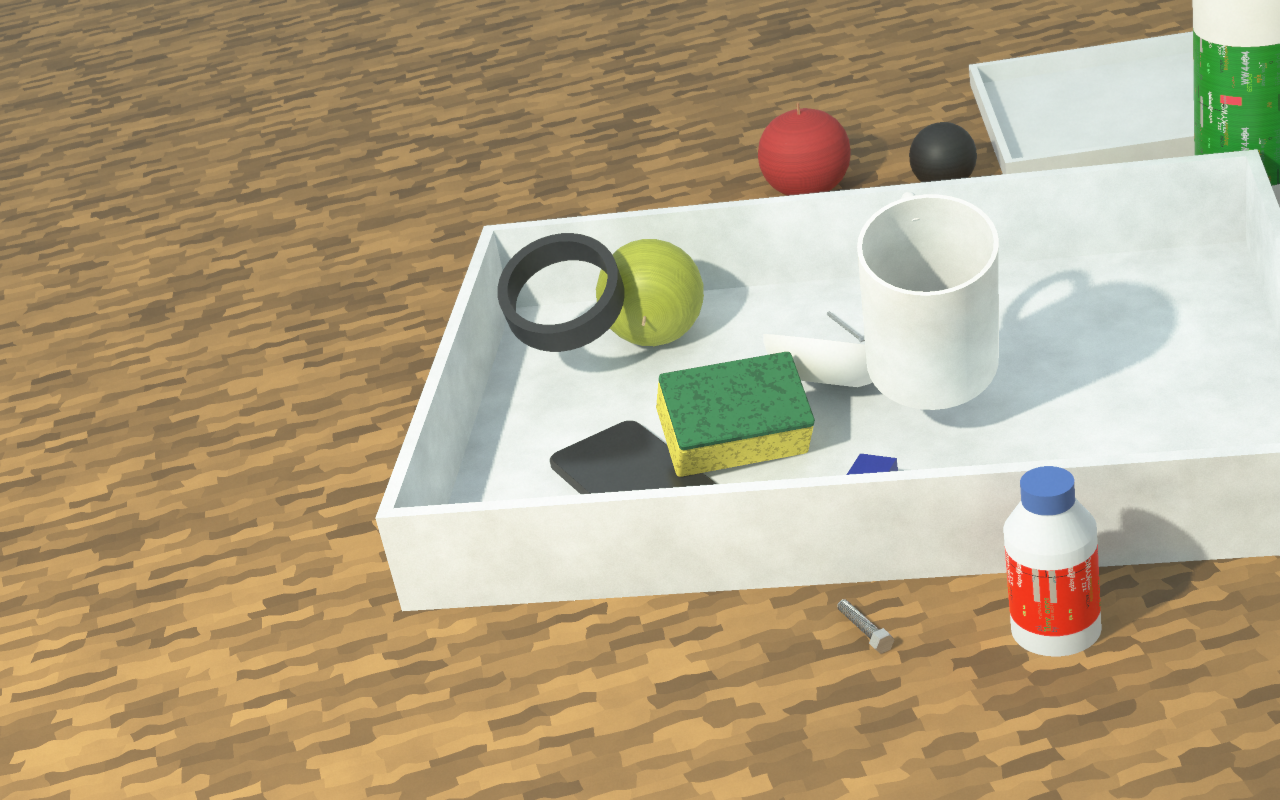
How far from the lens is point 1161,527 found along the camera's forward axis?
1.160m

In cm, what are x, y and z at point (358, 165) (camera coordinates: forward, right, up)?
(189.0, -27.5, 22.9)

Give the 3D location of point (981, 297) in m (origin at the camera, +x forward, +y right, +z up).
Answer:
(1.222, 0.216, 0.065)

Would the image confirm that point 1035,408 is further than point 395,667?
Yes

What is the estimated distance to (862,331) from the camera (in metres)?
1.459

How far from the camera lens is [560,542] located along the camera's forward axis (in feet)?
3.982

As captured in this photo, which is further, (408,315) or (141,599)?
(408,315)

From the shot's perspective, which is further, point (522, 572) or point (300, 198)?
point (300, 198)

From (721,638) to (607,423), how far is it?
270mm

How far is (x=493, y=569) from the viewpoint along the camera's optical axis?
1231 mm

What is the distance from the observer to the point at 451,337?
4.606 feet

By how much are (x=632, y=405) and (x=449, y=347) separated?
5.57 inches

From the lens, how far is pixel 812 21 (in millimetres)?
2018

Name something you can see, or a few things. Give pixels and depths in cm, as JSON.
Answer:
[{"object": "bottle", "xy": [1052, 566], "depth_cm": 108.4}, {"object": "mug", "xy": [934, 327], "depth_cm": 122.6}]

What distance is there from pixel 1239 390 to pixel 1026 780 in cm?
39.9

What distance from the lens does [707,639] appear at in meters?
1.182

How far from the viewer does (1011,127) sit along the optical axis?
1.718 metres

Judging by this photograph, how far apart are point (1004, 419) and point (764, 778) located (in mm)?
371
